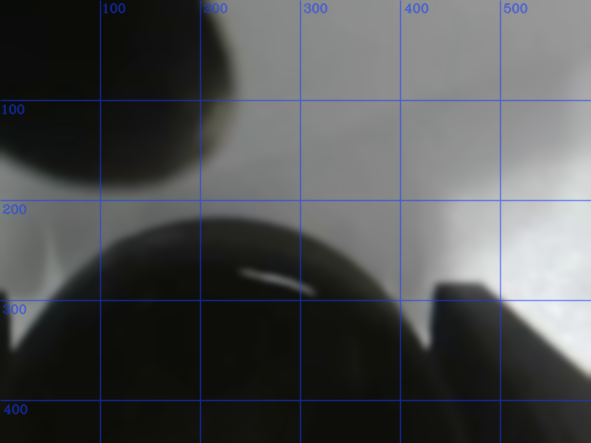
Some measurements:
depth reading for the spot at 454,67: 5.8 in
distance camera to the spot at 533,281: 6.1 in
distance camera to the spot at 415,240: 6.0 in
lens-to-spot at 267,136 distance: 5.7 in
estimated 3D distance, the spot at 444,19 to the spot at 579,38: 0.7 in
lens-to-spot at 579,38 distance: 5.8 in
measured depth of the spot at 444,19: 5.7 in
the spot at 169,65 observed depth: 5.5 in
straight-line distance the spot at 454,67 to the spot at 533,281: 1.3 in
